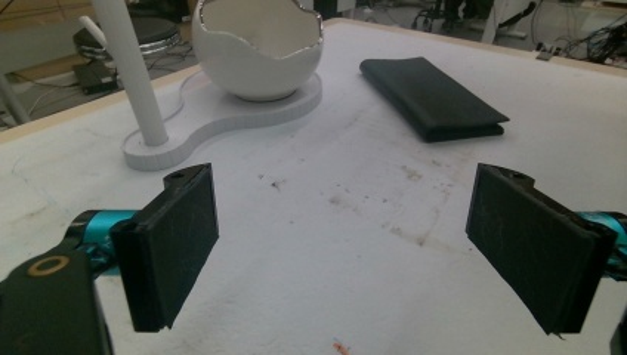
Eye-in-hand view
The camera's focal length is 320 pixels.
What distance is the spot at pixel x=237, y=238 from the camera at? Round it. About 22 centimeters.
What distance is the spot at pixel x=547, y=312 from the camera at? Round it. About 7 centimeters.
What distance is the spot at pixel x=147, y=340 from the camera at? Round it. About 16 centimeters.
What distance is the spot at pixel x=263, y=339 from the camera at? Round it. About 17 centimeters.
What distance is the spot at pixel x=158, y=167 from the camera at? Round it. About 27 centimeters.
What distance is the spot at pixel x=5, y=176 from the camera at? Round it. About 27 centimeters.
